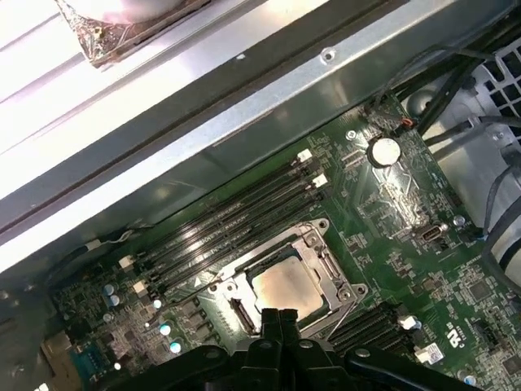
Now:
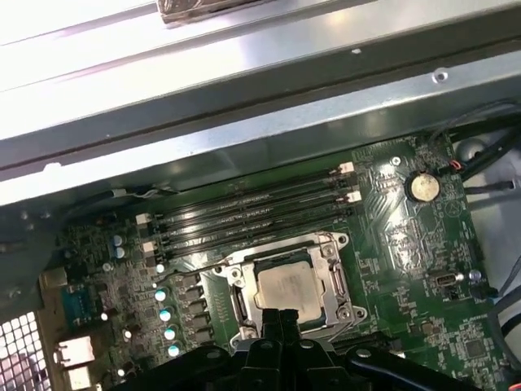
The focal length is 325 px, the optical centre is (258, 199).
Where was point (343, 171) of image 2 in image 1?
[302, 160]
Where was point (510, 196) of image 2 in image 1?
[471, 135]
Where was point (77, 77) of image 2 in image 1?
[28, 144]
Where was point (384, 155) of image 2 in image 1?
[339, 132]
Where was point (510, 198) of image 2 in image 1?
[472, 136]
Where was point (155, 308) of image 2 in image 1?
[164, 343]
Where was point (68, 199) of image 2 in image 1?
[43, 267]
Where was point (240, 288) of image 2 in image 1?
[239, 300]
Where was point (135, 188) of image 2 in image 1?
[109, 235]
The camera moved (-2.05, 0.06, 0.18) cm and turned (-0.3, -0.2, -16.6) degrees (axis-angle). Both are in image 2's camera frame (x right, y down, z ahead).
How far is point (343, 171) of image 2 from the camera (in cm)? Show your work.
In image 1: (302, 160)
Lens distortion: small
Corrected for the turn = (302, 160) rotated by (0.3, 0.2, 16.6) degrees = (313, 173)
Parallax in x = 313 - 343 = -30 px
Pixels from centre = 313 - 258 = 55 px
Depth = (focal length × move right - pixels from centre × move ahead) / parallax = (325 × (-2.05) - 55 × 0.18) / (-30) = (-666.25 - 9.9) / (-30) = -676.15 / (-30) = 22.5 cm
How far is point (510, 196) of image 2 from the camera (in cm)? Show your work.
In image 1: (471, 135)
Lens distortion: small
Corrected for the turn = (471, 135) rotated by (0.3, 0.2, 16.6) degrees = (482, 197)
Parallax in x = 482 - 510 = -28 px
Pixels from centre = 482 - 258 = 224 px
Depth = (focal length × move right - pixels from centre × move ahead) / parallax = (325 × (-2.05) - 224 × 0.18) / (-28) = (-666.25 - 40.32) / (-28) = -706.57 / (-28) = 25.2 cm
